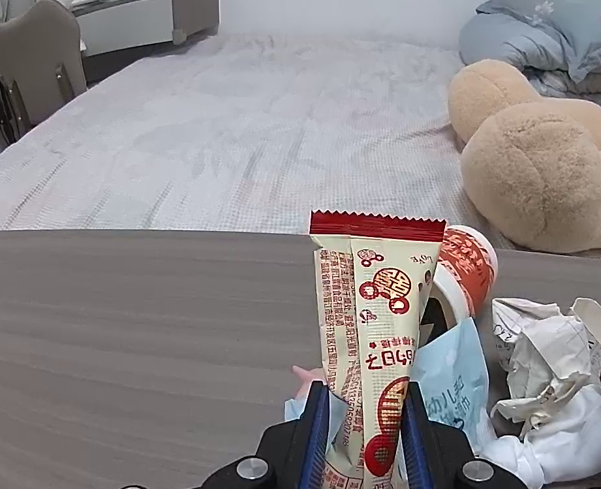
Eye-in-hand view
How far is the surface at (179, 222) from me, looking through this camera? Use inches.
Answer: About 20.0 inches.
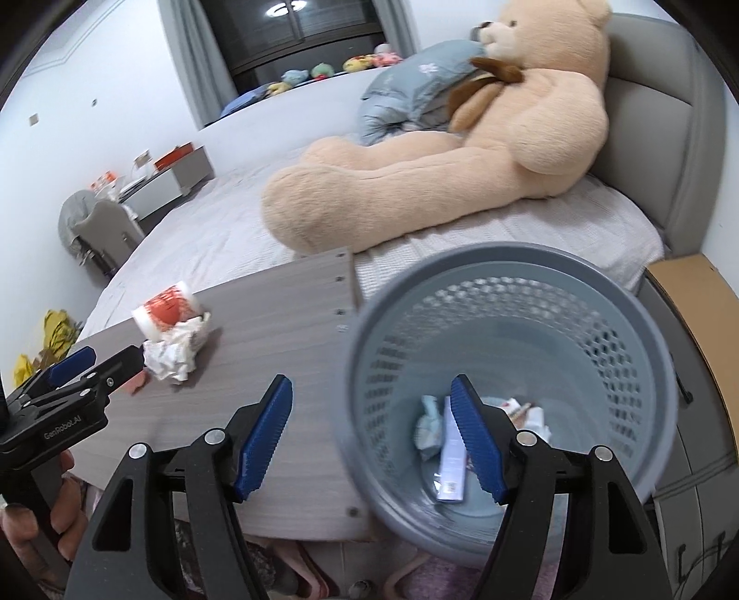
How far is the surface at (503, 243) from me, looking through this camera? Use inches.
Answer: About 9.7 inches.
